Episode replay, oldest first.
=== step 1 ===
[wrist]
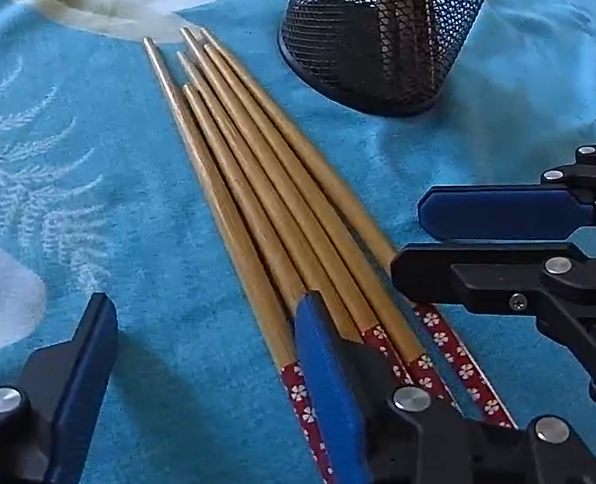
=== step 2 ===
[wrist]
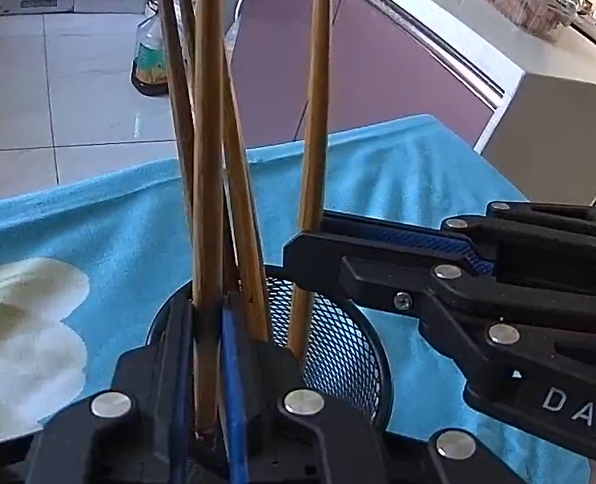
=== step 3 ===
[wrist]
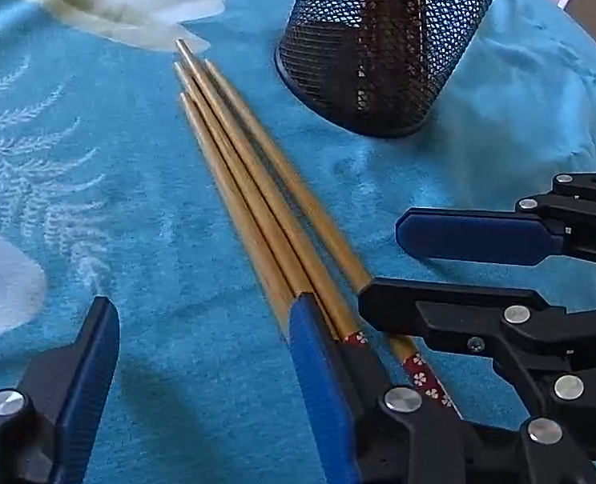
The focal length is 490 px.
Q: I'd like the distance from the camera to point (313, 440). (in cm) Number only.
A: 13.1
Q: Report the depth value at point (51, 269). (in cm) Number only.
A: 13.1
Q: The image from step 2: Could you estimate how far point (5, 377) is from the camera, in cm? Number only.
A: 21.3
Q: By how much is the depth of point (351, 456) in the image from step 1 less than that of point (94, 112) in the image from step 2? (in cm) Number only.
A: 144.1
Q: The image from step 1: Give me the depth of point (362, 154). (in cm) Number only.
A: 18.4
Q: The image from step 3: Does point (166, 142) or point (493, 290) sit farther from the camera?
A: point (166, 142)
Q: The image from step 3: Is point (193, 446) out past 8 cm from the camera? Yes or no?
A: yes
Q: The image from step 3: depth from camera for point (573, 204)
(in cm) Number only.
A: 15.8
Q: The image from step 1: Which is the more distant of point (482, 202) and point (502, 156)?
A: point (502, 156)
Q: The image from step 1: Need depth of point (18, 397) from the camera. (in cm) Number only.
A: 7.1
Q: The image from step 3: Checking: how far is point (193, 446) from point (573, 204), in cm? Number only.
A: 14.6
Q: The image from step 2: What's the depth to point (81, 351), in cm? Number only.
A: 24.1
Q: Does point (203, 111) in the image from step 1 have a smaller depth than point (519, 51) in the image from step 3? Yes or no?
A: yes
